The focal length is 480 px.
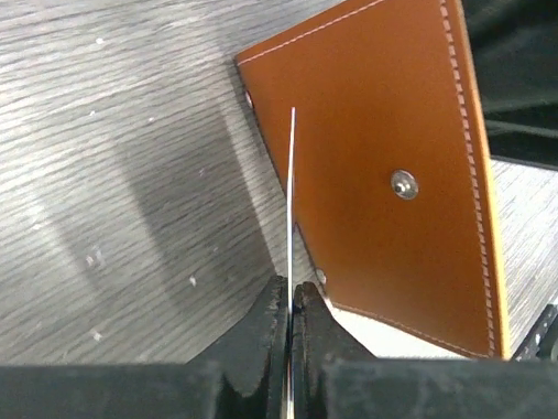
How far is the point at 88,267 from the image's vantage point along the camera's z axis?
0.454 feet

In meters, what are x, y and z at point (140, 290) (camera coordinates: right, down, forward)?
(-0.043, 0.025, 0.148)

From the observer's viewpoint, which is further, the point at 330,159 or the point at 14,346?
the point at 330,159

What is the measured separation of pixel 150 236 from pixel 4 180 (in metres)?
0.043

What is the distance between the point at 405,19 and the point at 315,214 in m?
0.080

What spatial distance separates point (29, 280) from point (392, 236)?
4.18 inches

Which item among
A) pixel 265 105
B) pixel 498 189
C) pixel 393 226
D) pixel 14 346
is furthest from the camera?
pixel 498 189

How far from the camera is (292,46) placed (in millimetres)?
149

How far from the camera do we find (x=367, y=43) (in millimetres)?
127

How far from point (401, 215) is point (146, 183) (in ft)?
0.260

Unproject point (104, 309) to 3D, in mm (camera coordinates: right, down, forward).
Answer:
(-52, 30, 141)

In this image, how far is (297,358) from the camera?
0.273 ft

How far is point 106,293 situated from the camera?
5.58 inches

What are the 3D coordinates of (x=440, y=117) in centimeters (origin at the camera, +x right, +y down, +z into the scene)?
(4.0, -2.3, 11.8)

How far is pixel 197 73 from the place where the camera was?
0.162 metres

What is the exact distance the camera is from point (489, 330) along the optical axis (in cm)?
13.5

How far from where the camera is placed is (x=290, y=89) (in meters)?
0.157

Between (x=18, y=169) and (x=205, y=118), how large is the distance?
0.197 feet

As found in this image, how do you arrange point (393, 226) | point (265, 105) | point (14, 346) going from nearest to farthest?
point (14, 346) → point (393, 226) → point (265, 105)

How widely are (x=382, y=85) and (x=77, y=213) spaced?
0.302 ft

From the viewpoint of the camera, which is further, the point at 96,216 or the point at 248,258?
the point at 248,258

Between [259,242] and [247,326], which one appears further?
[259,242]

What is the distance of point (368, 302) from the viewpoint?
0.578 ft
